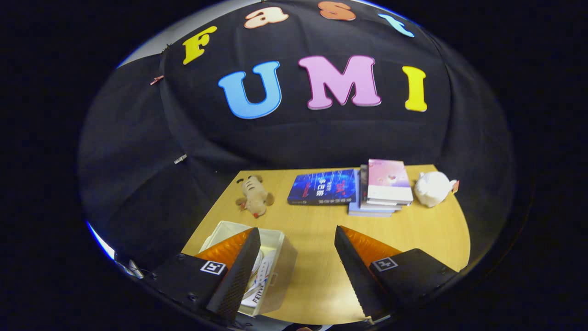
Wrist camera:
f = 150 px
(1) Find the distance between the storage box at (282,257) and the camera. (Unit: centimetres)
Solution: 28.4 centimetres.
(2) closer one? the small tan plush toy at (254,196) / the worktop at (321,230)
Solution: The worktop.
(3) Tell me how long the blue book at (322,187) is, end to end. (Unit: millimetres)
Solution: 263 millimetres.
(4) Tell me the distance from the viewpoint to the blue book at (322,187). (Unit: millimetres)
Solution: 580 millimetres.
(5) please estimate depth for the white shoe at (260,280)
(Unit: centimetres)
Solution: 32.1 centimetres.
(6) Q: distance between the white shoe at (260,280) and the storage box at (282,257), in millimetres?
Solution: 172 millimetres.
